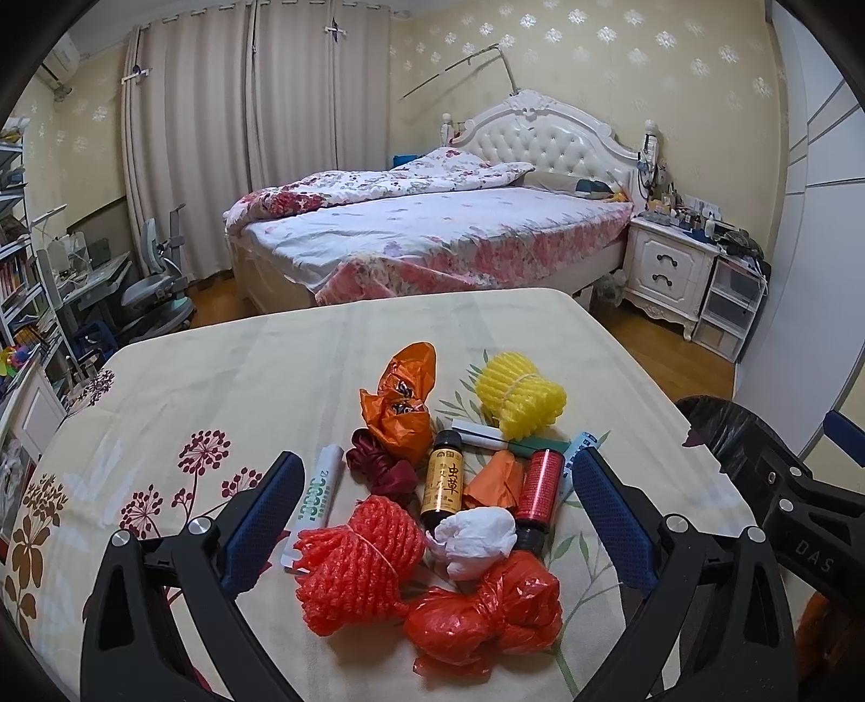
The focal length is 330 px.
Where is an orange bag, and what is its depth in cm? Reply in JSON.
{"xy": [394, 415], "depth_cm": 23.1}
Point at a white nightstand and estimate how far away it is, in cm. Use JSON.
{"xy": [668, 267], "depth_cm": 142.3}
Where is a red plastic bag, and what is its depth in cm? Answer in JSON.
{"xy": [458, 632], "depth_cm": 10.9}
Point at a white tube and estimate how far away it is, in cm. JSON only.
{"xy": [317, 503], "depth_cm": 19.1}
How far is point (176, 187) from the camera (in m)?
1.708
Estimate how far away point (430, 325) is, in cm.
39.1
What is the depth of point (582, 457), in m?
0.097
